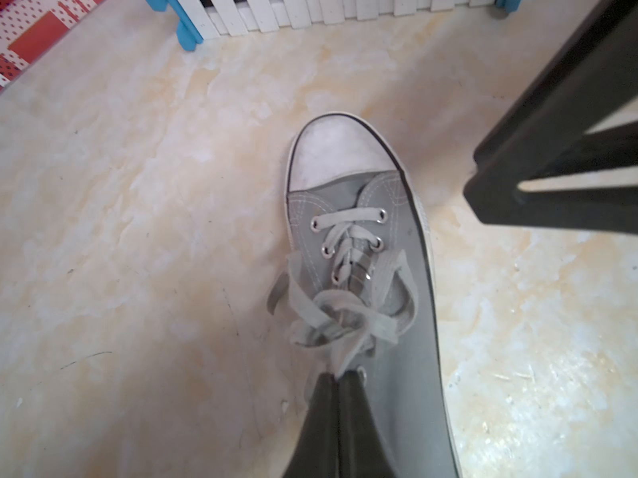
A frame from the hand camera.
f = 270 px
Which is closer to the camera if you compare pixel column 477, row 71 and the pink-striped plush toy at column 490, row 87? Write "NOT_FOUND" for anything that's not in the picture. NOT_FOUND
